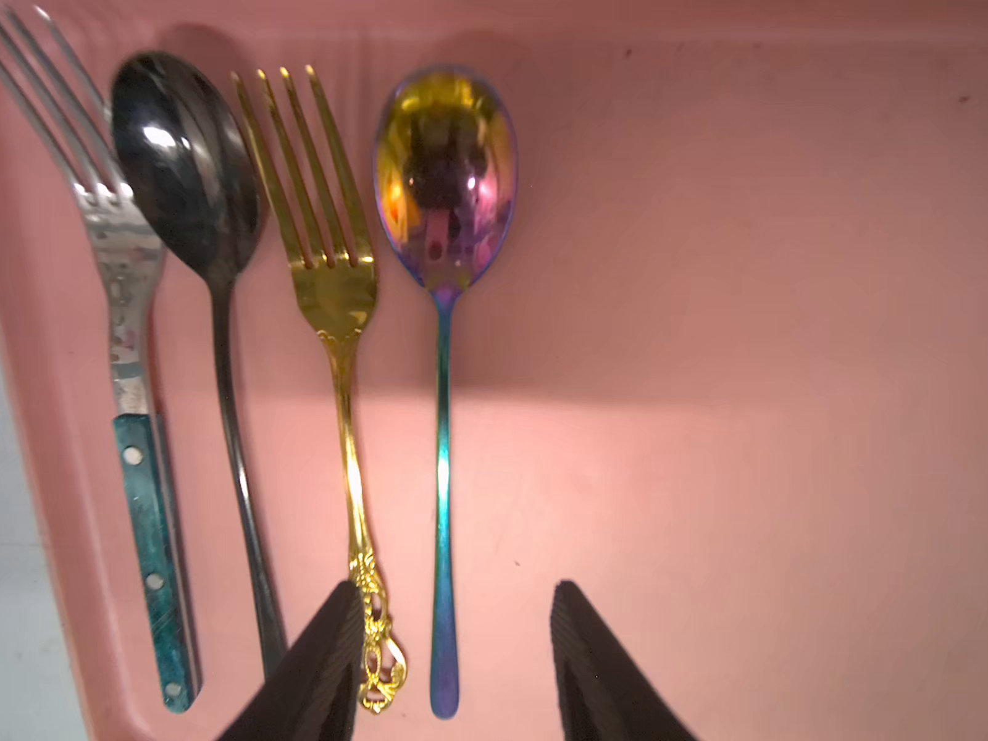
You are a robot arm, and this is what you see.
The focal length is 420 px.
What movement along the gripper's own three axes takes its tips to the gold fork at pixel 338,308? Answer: left 3.8 cm, up 4.5 cm and forward 6.1 cm
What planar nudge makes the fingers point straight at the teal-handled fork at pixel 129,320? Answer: left 10.7 cm and up 4.0 cm
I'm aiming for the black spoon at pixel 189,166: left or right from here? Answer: left
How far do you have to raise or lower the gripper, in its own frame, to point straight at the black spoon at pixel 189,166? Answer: up 8.3 cm
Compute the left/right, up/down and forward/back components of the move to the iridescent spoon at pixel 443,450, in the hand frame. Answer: left 0.5 cm, up 0.0 cm and forward 5.3 cm
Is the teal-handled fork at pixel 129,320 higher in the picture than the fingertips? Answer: yes
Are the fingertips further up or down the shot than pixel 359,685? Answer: up
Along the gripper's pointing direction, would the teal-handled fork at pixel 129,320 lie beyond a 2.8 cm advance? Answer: yes
